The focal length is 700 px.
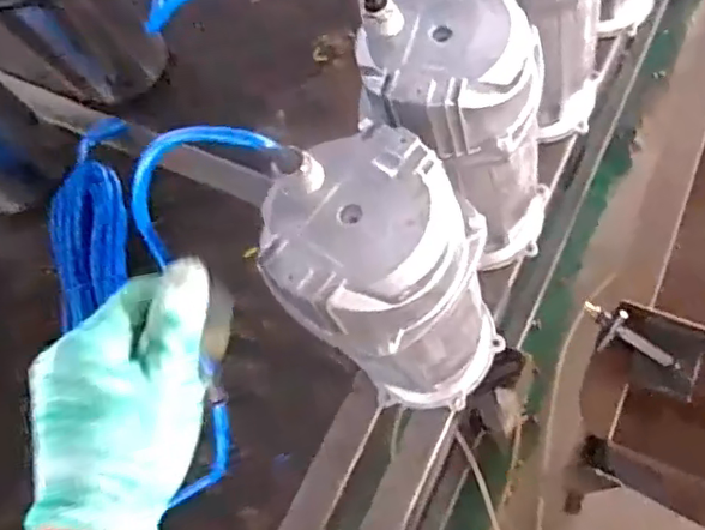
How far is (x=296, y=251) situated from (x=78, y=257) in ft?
1.37

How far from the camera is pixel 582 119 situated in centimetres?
72.3

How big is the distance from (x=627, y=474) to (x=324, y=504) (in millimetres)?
278

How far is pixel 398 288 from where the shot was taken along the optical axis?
40.4cm

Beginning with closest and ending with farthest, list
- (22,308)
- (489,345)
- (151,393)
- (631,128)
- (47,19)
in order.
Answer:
(151,393) → (489,345) → (47,19) → (22,308) → (631,128)

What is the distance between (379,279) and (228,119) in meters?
0.57

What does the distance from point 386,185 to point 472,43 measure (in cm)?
11.8

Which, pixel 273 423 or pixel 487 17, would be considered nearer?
pixel 487 17

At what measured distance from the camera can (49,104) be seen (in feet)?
3.02

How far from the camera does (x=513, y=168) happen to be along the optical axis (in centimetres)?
54.3

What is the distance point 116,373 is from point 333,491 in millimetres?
348

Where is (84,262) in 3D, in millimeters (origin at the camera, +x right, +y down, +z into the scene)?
(-257, -6, 773)

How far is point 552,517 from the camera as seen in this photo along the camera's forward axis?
1.34 meters

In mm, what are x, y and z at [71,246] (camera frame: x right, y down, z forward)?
(-271, -22, 778)

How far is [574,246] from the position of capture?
1482mm

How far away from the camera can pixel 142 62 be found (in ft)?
2.91

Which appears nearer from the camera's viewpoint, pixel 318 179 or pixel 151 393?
pixel 151 393

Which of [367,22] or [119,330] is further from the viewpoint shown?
[367,22]

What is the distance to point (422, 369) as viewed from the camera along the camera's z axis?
0.53 metres

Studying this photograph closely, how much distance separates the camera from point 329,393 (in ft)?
2.27

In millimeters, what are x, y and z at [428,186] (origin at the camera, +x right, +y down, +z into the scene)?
(48, -48, 420)

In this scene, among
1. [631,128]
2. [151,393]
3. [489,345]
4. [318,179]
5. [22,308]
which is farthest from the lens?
[631,128]

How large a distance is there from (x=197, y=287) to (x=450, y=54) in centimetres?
21.6
